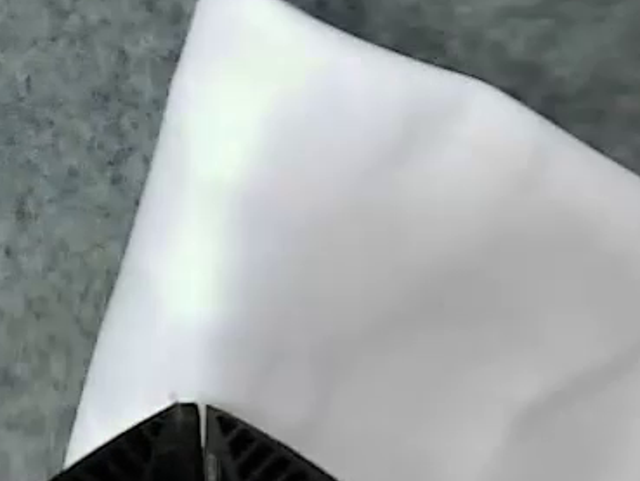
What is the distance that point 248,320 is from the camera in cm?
14.6

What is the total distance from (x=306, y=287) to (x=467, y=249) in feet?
0.099

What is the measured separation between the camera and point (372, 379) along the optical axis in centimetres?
15.2

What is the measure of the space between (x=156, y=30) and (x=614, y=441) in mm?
116

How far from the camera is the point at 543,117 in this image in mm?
153

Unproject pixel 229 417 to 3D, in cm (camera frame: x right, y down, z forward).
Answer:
(-1.4, 2.8, 12.4)

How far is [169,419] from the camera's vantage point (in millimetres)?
122

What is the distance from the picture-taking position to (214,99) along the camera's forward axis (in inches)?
5.42

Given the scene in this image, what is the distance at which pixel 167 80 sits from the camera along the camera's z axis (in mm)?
142

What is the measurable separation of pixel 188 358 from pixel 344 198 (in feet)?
0.136

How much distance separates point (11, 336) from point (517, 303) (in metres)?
0.098

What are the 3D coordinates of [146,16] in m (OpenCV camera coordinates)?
(-0.030, -0.039, 0.139)

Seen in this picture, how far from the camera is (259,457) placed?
0.377 ft

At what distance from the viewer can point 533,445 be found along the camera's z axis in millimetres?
157
